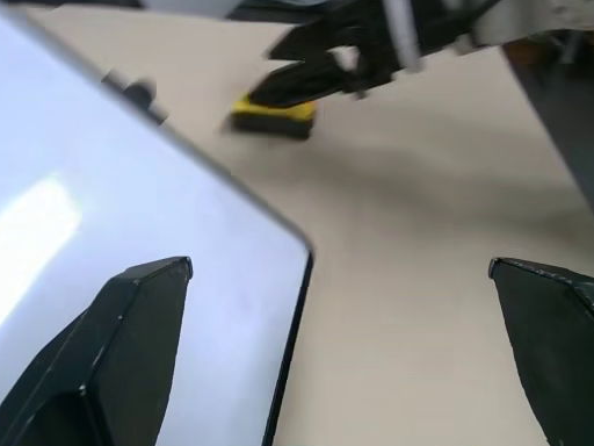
I'd like the distance from the camera to the spot at column 276, row 249. Tell me briefly. Answer: The depth is 22.8 cm.
I'd like the distance from the camera to the spot at column 299, row 78. Tell me briefly. Answer: The depth is 31.8 cm.
I'd like the distance from the camera to the spot at column 159, row 402. Tell me briefly. Answer: The depth is 8.2 cm.
I'd like the distance from the camera to the spot at column 15, row 355. Tell me briefly. Answer: The depth is 13.0 cm.
I'd like the distance from the camera to the spot at column 246, row 321. Tell me briefly. Answer: The depth is 19.1 cm.
I'd like the distance from the camera to the spot at column 580, row 345. Tell me briefly. Answer: The depth is 7.1 cm.
For this image, is the spot at column 396, row 33 less than 15 cm away from the camera? Reply YES or NO. Answer: NO
